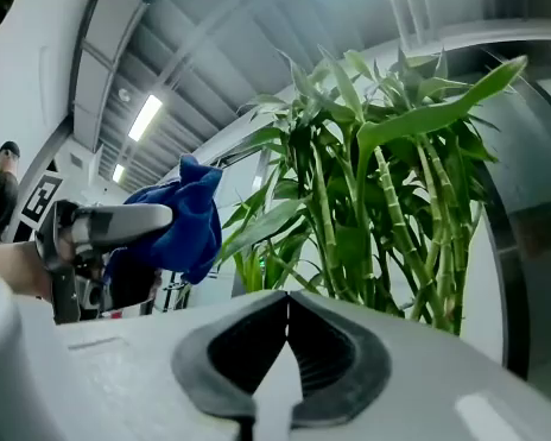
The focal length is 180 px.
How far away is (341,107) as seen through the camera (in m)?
0.278

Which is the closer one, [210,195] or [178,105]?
[210,195]

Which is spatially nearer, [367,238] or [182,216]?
[182,216]

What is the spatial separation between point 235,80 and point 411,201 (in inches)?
93.43

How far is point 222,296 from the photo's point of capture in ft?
3.876

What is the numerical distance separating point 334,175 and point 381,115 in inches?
5.93

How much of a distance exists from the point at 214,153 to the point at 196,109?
0.802m

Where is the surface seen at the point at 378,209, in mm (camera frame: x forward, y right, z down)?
(342, 216, -20)

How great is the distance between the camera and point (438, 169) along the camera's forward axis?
199 mm

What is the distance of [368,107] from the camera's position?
0.892ft

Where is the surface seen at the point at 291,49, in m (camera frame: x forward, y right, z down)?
(1.410, 0.140, -1.812)

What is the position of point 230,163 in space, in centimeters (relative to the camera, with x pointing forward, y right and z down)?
(192.2, -50.7, -63.3)

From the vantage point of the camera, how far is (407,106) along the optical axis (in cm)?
25.0

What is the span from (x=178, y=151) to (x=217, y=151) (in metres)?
1.569

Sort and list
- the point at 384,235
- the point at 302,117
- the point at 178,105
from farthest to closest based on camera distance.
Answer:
the point at 178,105 > the point at 384,235 > the point at 302,117

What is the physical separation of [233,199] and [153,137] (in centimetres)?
267.2

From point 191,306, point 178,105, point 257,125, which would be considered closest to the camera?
point 191,306

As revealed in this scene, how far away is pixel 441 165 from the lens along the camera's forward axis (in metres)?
0.198

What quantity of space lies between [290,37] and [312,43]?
245 mm

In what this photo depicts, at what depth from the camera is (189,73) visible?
171.9 cm

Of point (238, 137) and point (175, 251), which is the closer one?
point (175, 251)

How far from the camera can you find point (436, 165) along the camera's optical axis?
0.667 ft

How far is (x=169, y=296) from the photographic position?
5.084 feet
